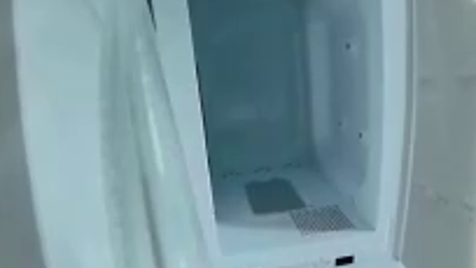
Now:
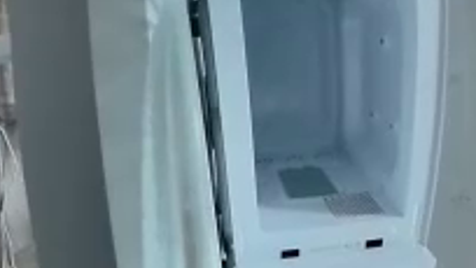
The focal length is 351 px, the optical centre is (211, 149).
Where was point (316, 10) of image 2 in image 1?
[280, 16]
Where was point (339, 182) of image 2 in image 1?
[307, 196]
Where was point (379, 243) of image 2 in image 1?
[349, 260]
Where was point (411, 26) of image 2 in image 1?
[376, 28]
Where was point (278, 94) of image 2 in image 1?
[243, 104]
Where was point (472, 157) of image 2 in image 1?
[448, 160]
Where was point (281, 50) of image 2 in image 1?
[244, 58]
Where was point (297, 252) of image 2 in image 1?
out of view
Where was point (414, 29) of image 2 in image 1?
[379, 31]
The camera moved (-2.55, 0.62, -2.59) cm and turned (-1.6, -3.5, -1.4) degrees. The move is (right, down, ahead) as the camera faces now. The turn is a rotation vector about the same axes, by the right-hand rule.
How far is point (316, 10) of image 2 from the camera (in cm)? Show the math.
Match in image 1: (280, 16)
Lens distortion: too large to triangulate
Depth by eye ~ 52.2 cm
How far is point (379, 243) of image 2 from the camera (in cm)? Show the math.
Match in image 1: (349, 260)
Lens distortion: too large to triangulate
Depth by eye ~ 38.9 cm
